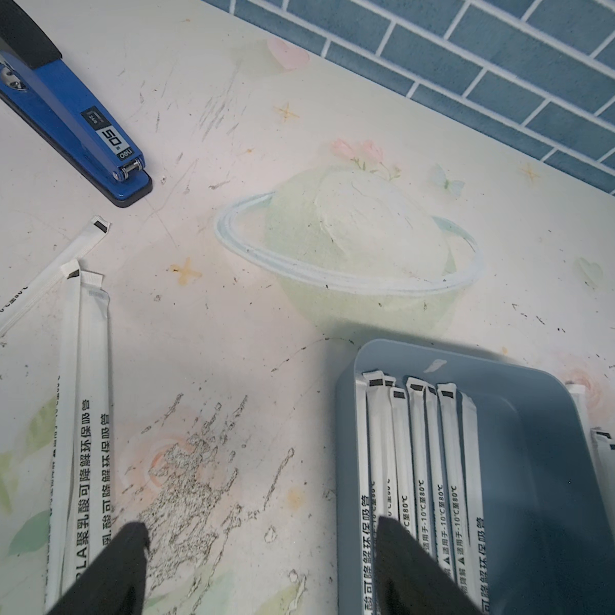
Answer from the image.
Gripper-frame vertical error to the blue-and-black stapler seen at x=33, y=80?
up 12.5 cm
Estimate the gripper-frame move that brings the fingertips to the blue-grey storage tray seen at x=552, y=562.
right 21.3 cm / down 16.5 cm / forward 8.8 cm
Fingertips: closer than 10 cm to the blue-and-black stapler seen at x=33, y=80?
no
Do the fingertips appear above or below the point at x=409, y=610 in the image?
above
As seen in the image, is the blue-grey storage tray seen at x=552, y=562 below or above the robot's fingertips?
below
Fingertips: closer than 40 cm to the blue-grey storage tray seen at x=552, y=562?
yes
